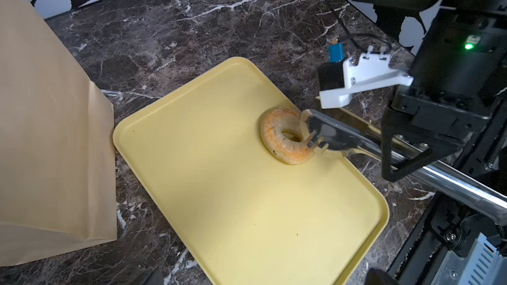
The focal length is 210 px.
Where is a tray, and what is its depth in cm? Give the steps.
Location: (279, 228)
Opposite edges: (189, 250), (320, 156)
Size in the image = sqrt((320 - 189)**2 + (250 - 156)**2) = 161 px
True size ~ 24.7 cm
Distance from the camera = focal length * true size / size in the image = 210 * 24.7 / 161 = 32.2 cm
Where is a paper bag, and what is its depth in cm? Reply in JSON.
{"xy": [41, 154], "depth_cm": 18.7}
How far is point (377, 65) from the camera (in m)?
0.22
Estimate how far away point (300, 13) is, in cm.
51.7
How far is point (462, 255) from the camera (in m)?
0.34
